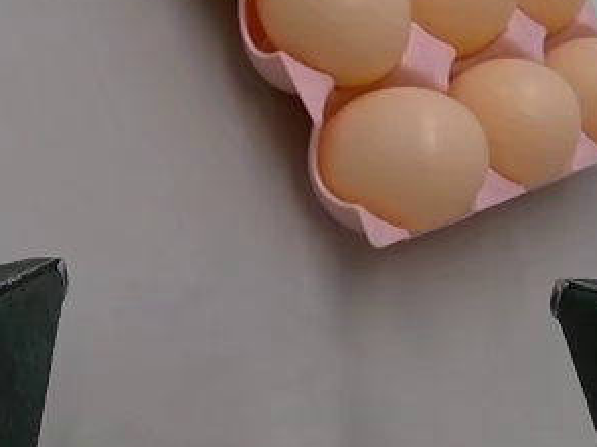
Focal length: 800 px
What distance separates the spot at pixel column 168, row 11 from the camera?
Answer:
Close to 24.3cm.
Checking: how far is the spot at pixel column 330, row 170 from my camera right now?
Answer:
About 21.0cm from the camera.
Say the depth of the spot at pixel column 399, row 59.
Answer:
About 22.1cm from the camera.
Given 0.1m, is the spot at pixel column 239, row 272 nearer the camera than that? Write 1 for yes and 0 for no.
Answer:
0
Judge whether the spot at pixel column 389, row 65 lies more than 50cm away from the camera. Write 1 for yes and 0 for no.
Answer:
0
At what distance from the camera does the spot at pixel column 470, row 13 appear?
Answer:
23.6cm, roughly.
